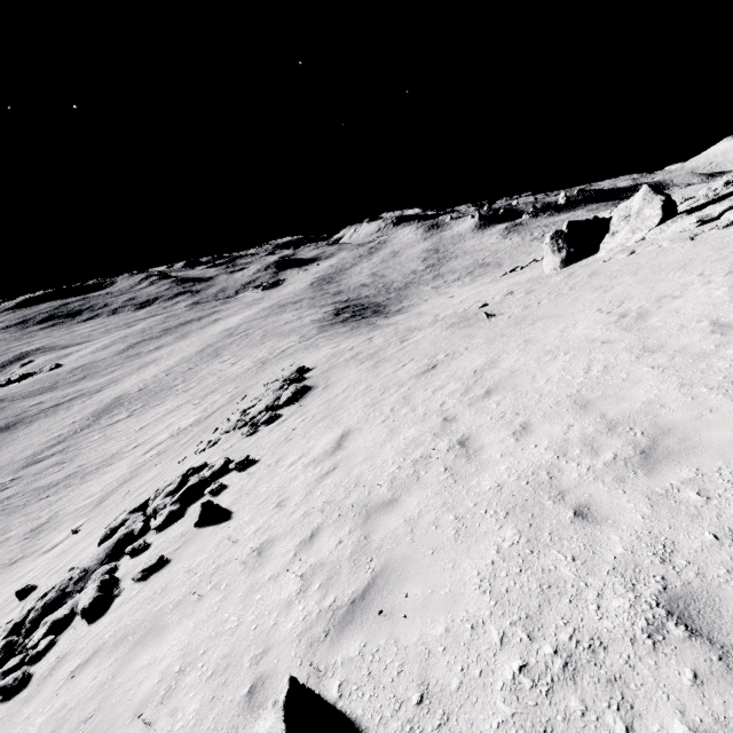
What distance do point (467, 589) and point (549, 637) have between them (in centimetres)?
93

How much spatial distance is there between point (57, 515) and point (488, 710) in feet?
83.2

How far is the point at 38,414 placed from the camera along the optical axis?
47406mm

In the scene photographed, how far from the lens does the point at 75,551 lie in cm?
1451

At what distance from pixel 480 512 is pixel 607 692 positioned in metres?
2.37

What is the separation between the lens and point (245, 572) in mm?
6328

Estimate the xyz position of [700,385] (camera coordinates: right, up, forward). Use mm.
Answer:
(5064, -287, 5559)

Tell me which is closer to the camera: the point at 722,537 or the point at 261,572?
the point at 722,537

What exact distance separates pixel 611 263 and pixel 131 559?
20.9m

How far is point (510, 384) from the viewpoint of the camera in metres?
8.77

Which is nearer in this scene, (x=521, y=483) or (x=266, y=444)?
(x=521, y=483)

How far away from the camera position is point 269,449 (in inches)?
484

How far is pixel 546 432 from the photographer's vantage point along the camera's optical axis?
6.18m

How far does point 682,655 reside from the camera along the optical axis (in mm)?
2717

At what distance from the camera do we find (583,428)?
584cm

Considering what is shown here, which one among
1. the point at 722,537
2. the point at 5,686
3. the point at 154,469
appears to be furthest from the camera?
the point at 154,469

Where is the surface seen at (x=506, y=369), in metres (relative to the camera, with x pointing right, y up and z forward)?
(3.76, -0.08, 9.82)

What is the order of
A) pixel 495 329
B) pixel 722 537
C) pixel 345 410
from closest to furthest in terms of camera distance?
pixel 722 537 → pixel 345 410 → pixel 495 329

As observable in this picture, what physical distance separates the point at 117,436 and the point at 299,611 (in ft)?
103

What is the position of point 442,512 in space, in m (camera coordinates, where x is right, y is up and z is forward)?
(1.11, -2.13, 5.35)

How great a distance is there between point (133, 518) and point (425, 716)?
12.4 metres

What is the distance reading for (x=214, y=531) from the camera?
8.45 m
